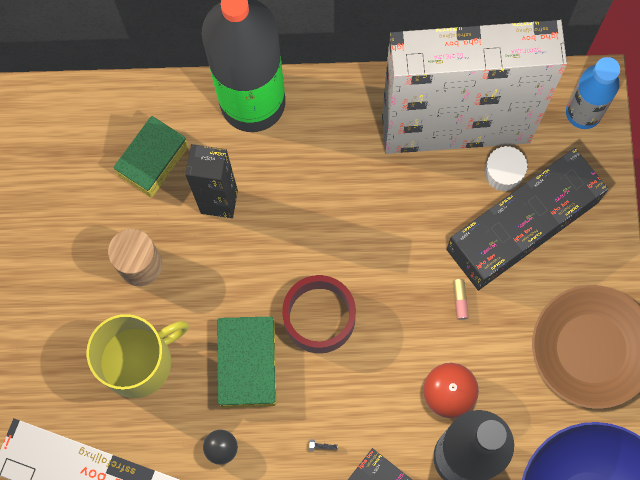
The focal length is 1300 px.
Prompt: camera to pixel (319, 111) distance pls
I need it in cm. Number only.
Response: 172

Prompt: In three-dimensional space, how far apart are the battery located at (460, 299) and the box located at (470, 85)? I need it in cm. Number only.
Response: 30

Prompt: In this picture, how far from the camera is the battery located at (460, 299)? I need it in cm. Number only.
Response: 164

